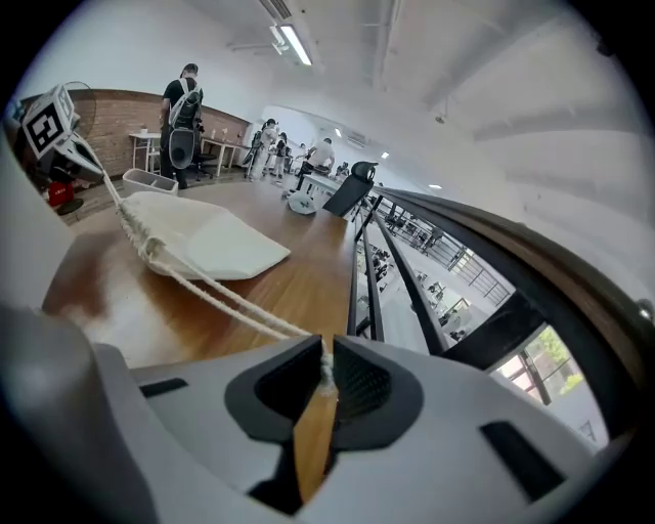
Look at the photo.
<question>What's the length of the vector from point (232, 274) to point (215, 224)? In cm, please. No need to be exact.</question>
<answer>approx 15 cm</answer>
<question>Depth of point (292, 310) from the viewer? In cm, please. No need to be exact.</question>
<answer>Somewhere near 23 cm.</answer>
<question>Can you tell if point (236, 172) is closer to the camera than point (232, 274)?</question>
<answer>nope</answer>
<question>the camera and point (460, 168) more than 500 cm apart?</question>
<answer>nope</answer>
